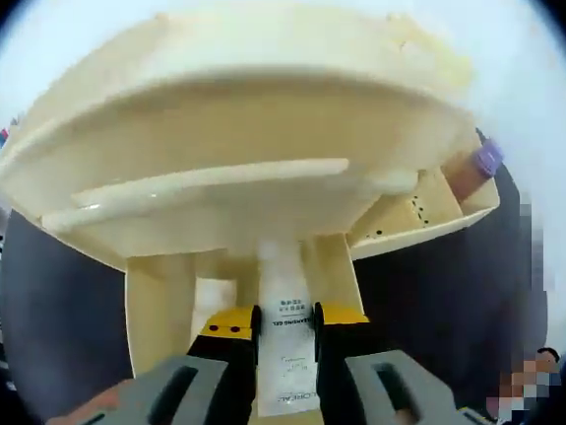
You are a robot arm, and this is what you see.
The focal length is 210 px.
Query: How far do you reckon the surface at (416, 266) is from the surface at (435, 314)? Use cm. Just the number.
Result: 5.3
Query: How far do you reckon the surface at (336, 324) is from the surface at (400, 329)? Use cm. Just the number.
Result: 10.4
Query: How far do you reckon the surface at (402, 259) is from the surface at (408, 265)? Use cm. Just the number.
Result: 0.9
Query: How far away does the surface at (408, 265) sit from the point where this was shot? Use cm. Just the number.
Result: 16.4
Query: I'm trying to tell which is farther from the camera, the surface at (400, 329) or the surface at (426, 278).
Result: surface at (426, 278)
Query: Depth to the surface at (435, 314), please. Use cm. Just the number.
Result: 13.9
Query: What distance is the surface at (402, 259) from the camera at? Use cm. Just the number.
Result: 16.6
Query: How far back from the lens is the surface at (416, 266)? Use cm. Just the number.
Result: 16.3
